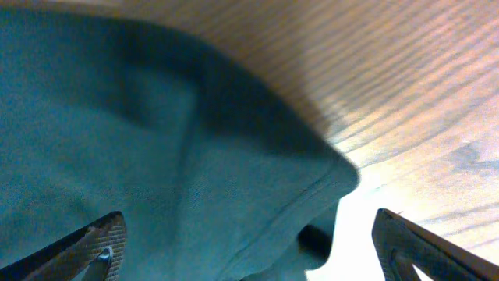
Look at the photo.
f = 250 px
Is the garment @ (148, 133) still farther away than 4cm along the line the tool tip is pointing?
yes
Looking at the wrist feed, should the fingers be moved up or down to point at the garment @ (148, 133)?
up
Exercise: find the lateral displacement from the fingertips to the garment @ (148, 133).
5.6cm to the left
